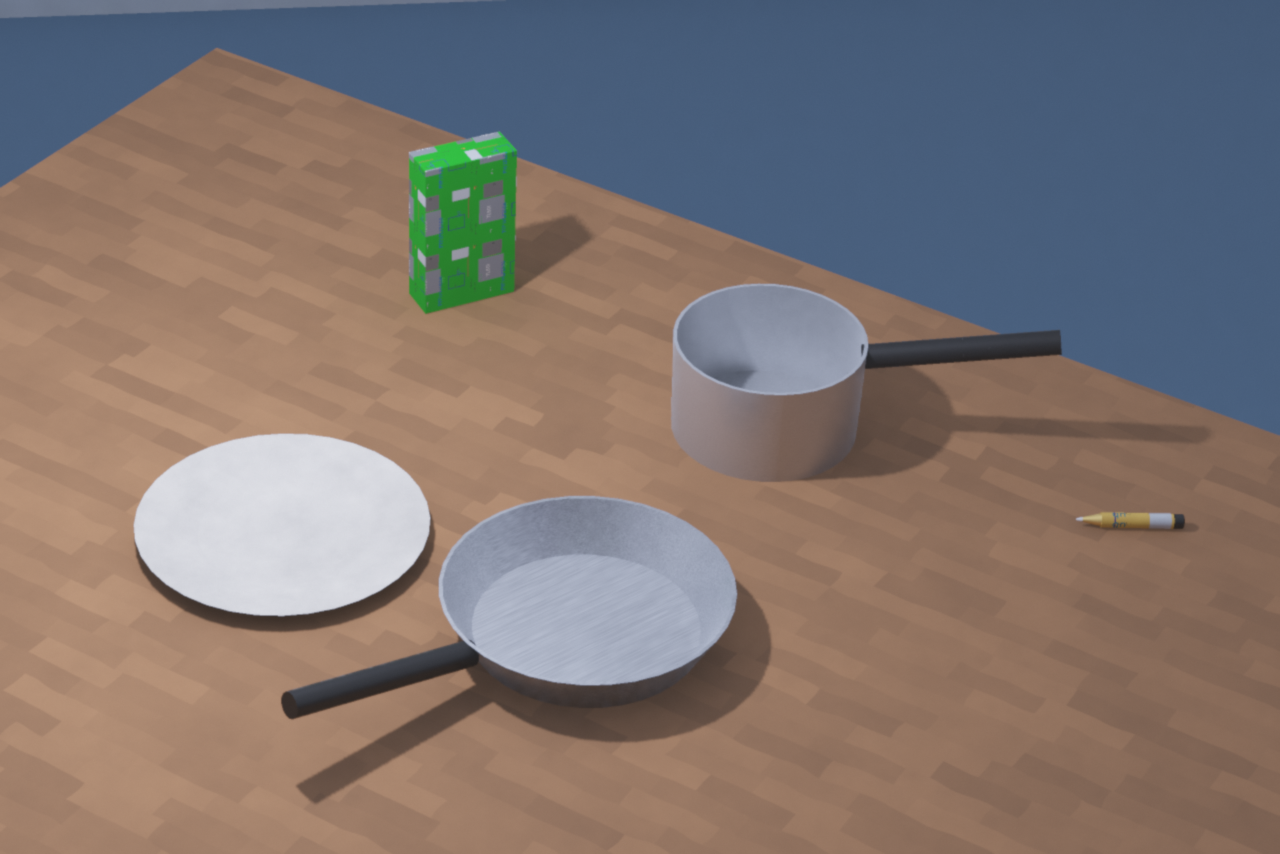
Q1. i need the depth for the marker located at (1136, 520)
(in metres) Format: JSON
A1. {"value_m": 2.68}

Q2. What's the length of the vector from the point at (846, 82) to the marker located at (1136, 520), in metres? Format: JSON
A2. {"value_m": 2.22}

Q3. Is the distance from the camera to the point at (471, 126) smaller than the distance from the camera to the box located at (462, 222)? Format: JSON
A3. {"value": false}

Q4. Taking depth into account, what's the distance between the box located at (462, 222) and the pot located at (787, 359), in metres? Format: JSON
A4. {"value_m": 0.32}

